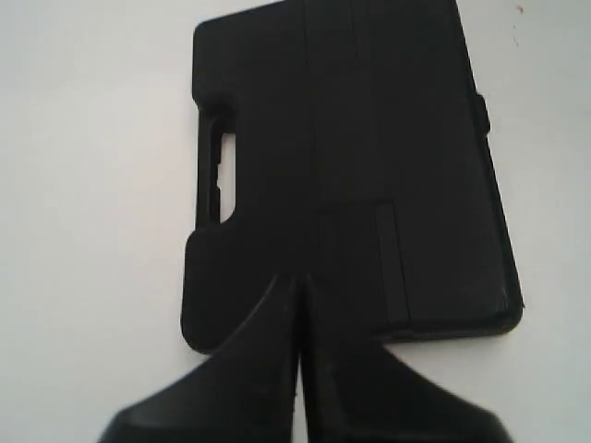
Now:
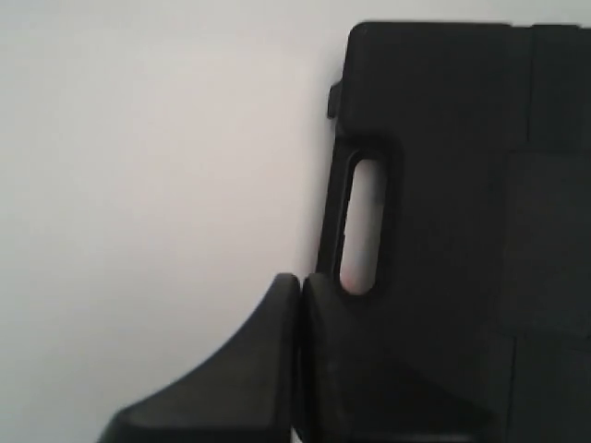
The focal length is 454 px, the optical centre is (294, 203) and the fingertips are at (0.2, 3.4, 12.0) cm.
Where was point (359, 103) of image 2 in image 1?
[206, 78]
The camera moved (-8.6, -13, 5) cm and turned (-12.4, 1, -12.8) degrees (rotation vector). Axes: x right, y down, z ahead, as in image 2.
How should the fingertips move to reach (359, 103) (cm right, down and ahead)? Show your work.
Match in image 1: (206, 78)
Lens distortion: small
Corrected for the turn = (206, 78) rotated by (12.4, -1, 12.8) degrees = (234, -56)
Disparity in y = -56 - 103 = -159 px
Pixels from centre = -56 - 203 = -259 px
Depth = (focal length * move down - pixels from centre * move ahead) / disparity = (454 * (-13) - (-259) * 5) / (-159) = (-5902 - (-1295)) / (-159) = -4607 / (-159) = 29.0 cm
Right of the camera = (x - centre x) * depth / focal length = (359 - 294) * 29.0 / 454 = 4.2 cm
Down from the camera = (y - centre y) * depth / focal length = (103 - 203) * 29.0 / 454 = -6.4 cm
From the fingertips = (right, down, depth) - fingertips = (4.2, -6.4, 29.0) - (0.2, 3.4, 12.0) = (4.0, -9.8, 17.0) cm
Is that point where the fingertips would close? no
